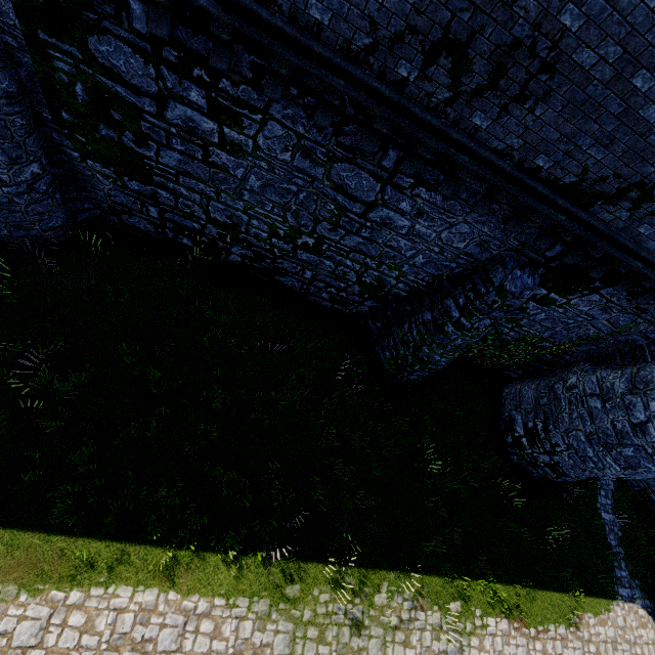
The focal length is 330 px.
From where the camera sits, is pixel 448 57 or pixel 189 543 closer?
pixel 448 57

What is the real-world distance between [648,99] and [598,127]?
602 millimetres

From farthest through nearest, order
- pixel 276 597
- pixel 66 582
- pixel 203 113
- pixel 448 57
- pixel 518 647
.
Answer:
pixel 518 647 > pixel 276 597 > pixel 66 582 > pixel 203 113 > pixel 448 57

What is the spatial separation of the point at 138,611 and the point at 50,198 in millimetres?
10447

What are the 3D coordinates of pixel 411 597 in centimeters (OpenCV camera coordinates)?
(259, 826, 1003)

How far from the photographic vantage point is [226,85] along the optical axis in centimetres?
621

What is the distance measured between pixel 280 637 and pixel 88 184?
13.1m

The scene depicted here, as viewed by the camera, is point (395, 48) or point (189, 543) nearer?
point (395, 48)

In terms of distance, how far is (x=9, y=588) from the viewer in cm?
689

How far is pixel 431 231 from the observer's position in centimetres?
855

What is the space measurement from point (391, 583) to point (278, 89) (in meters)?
13.1

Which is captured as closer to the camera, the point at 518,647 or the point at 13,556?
the point at 13,556

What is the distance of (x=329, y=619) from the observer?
29.3 feet

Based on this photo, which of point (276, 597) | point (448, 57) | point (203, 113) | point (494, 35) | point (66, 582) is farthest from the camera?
point (276, 597)

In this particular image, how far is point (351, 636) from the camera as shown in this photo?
355 inches

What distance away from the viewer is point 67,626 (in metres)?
6.97

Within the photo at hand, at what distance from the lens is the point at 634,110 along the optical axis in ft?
16.5

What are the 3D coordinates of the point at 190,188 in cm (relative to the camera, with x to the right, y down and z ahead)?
(-361, -367, 866)

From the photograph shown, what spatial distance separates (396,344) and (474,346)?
156 inches

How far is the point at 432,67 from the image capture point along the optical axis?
4.99m

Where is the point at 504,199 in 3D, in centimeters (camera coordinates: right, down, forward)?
(374, -272, 693)

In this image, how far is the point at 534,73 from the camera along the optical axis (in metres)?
4.84

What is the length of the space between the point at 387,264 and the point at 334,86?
527 centimetres
